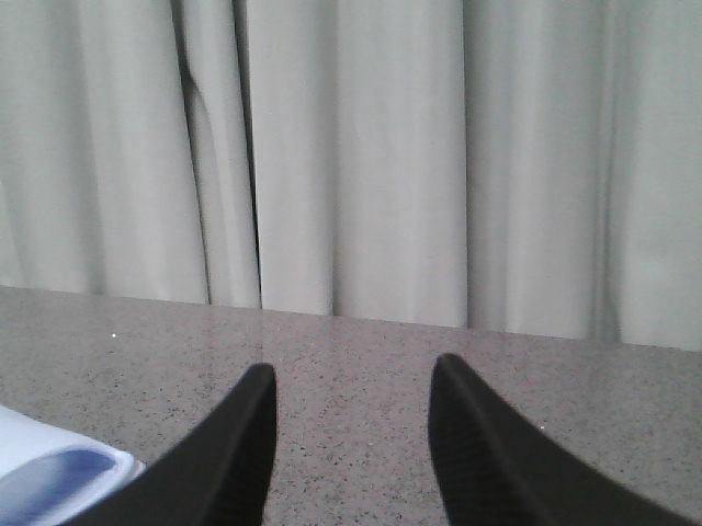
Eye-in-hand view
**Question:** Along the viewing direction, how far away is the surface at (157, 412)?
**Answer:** 455 millimetres

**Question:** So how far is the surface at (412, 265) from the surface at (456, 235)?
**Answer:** 64 millimetres

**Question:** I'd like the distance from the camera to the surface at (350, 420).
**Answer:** 444 millimetres

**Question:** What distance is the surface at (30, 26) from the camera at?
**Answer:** 679 millimetres

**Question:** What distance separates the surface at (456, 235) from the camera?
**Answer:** 627 millimetres

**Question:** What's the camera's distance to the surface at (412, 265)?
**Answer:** 646 millimetres

